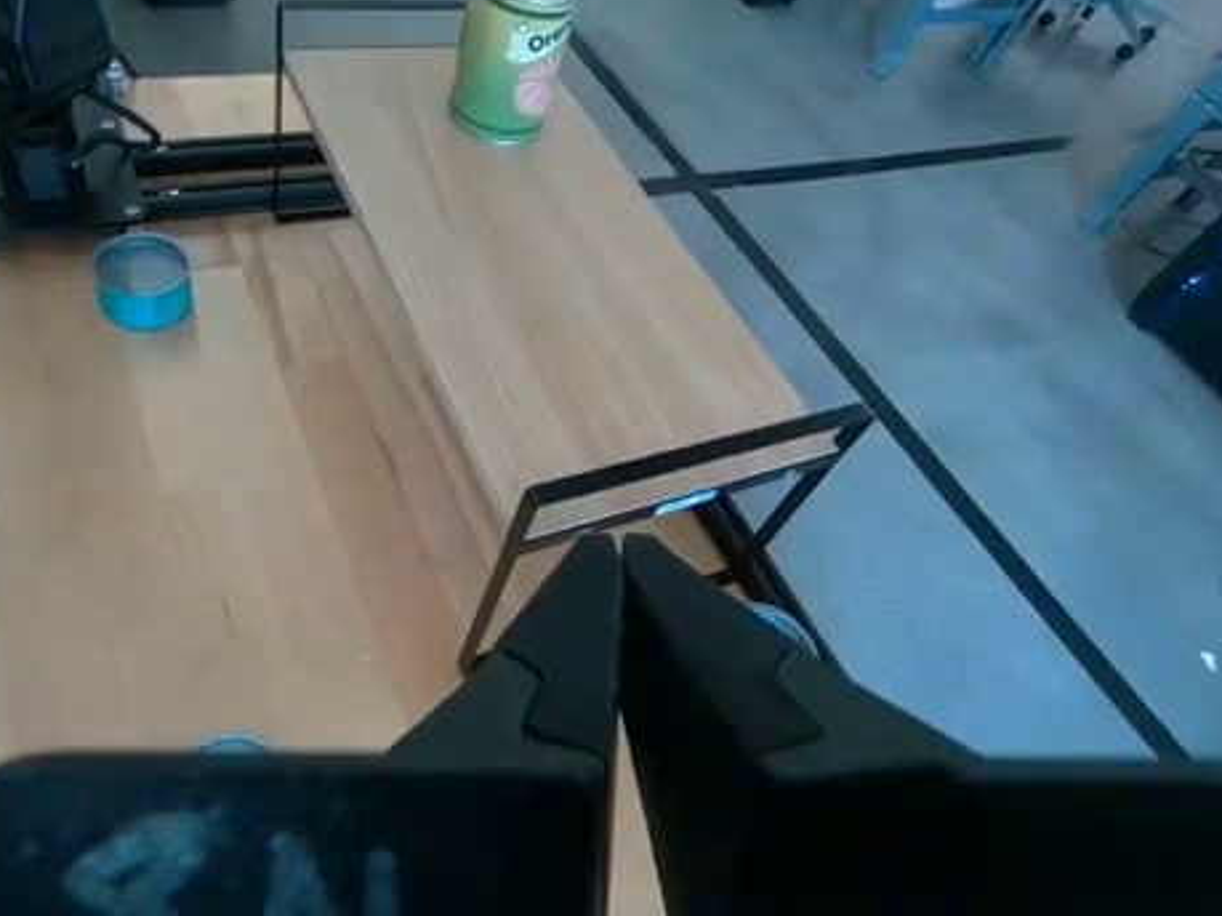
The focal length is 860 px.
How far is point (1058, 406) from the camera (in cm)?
224.4
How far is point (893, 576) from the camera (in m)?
1.738
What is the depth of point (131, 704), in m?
0.445
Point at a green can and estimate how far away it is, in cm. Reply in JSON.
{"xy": [515, 27], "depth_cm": 53.4}
